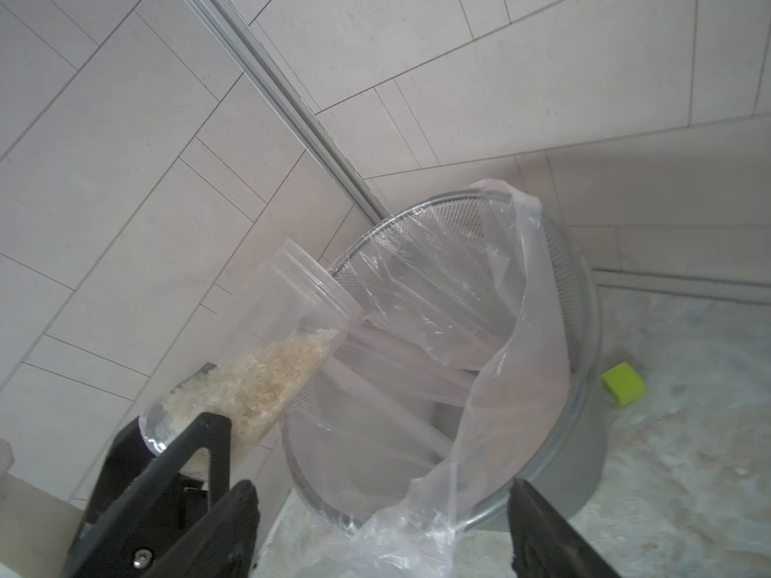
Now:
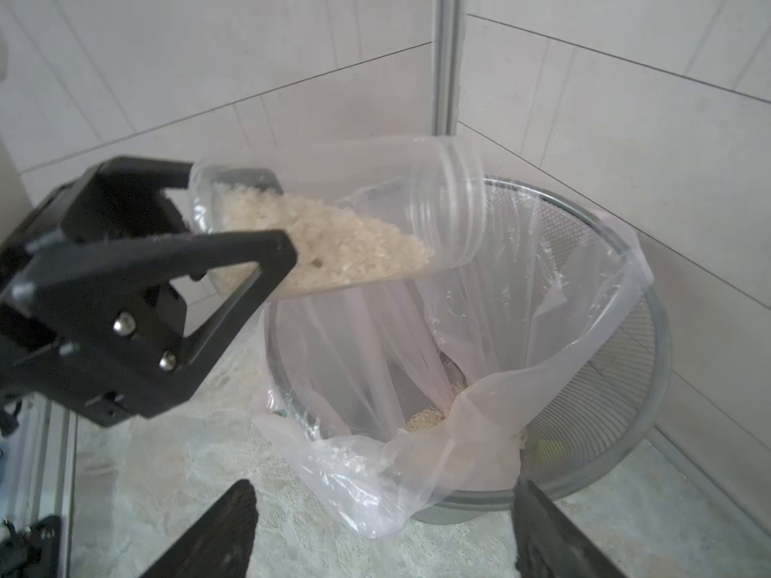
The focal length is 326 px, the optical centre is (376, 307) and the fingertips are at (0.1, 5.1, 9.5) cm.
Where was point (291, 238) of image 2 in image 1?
[217, 409]
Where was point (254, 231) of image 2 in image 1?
[187, 426]
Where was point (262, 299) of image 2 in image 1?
[227, 466]
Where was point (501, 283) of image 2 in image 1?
[457, 282]
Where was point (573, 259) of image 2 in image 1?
[487, 228]
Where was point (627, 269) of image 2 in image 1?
[518, 213]
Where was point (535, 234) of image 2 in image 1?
[449, 231]
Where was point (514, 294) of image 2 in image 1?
[472, 282]
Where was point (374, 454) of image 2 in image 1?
[395, 519]
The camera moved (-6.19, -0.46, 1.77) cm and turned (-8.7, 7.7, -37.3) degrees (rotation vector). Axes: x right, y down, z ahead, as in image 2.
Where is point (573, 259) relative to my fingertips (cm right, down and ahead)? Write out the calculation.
In image 1: (487, 228)
Lens distortion: small
Without the rotation = (487, 228) rotated by (8.7, -7.7, 37.3) degrees = (485, 252)
Parallax in x = 485 - 573 = -88 px
Pixels from centre = 485 - 376 = 109 px
Depth = (focal length * move right - pixels from centre * move ahead) / parallax = (326 * (-6.19) - 109 * 1.77) / (-88) = (-2017.94 - 192.93) / (-88) = -2210.87 / (-88) = 25.1 cm
Right of the camera ≈ 15.2 cm
Down from the camera ≈ -3.5 cm
Offset = (right, down, depth) - fingertips = (15.2, -3.5, 25.1) - (0.1, 5.1, 9.5) = (15.1, -8.6, 15.6) cm
If I closed now, would that point be between the fingertips? no
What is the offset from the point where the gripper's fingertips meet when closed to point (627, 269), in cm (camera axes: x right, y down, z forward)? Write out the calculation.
In image 1: (518, 213)
Lens distortion: small
Without the rotation = (518, 213) rotated by (8.7, -7.7, 37.3) degrees = (517, 259)
Parallax in x = 517 - 627 = -110 px
Pixels from centre = 517 - 376 = 141 px
Depth = (focal length * move right - pixels from centre * move ahead) / parallax = (326 * (-6.19) - 141 * 1.77) / (-110) = (-2017.94 - 249.57) / (-110) = -2267.51 / (-110) = 20.6 cm
Right of the camera = (x - centre x) * depth / focal length = (627 - 376) * 20.6 / 326 = 15.9 cm
Down from the camera = (y - centre y) * depth / focal length = (269 - 307) * 20.6 / 326 = -2.4 cm
Offset = (right, down, depth) - fingertips = (15.9, -2.4, 20.6) - (0.1, 5.1, 9.5) = (15.8, -7.5, 11.1) cm
If I closed now, would that point be between the fingertips? no
